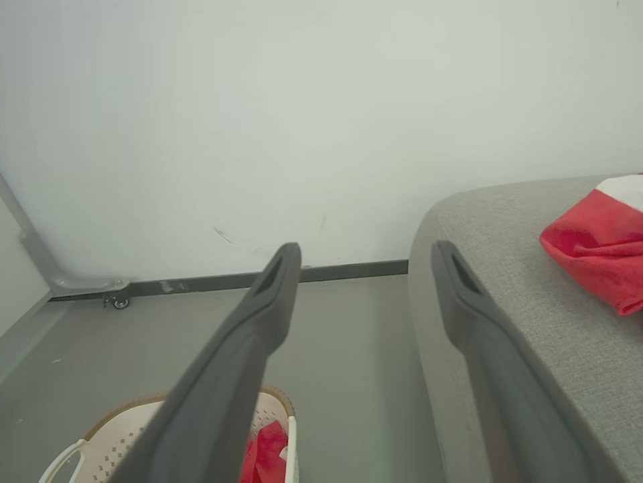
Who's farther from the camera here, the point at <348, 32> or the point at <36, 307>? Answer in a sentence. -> The point at <36, 307> is the more distant one.
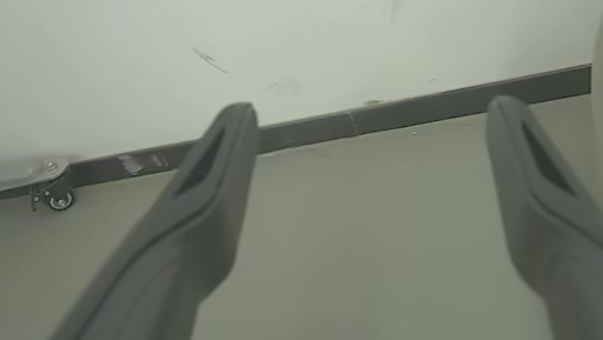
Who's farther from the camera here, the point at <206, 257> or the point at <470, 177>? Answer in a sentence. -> The point at <470, 177> is the more distant one.
